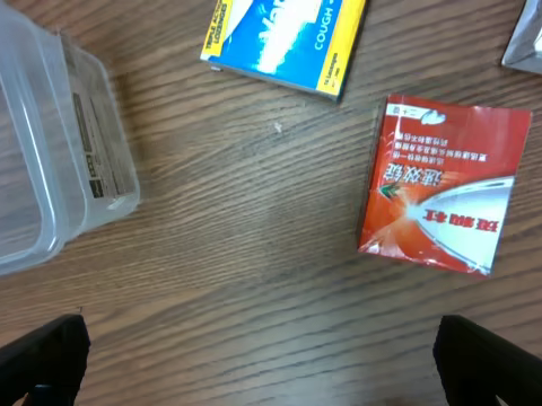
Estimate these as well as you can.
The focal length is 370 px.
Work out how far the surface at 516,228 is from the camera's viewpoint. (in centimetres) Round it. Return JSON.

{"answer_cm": 22}

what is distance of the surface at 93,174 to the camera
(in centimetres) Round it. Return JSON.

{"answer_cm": 19}

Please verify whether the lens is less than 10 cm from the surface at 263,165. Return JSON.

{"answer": false}

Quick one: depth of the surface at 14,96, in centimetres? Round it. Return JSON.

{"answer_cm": 15}

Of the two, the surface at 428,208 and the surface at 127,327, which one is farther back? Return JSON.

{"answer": "surface at 127,327"}

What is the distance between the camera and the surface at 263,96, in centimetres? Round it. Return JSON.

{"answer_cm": 23}

